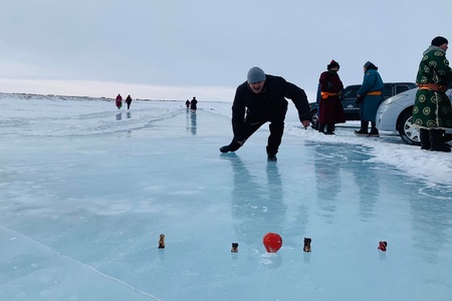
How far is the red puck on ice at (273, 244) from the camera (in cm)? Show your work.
Opposite edges: (272, 232), (272, 253)
True size ≈ 10.6 cm
Size in pixels = 253 − 232 = 21 px
Focal length ≈ 390 px
Distance from the camera = focal length × true size ÷ size in pixels = 390 × 10.6 ÷ 21 = 196.9 cm
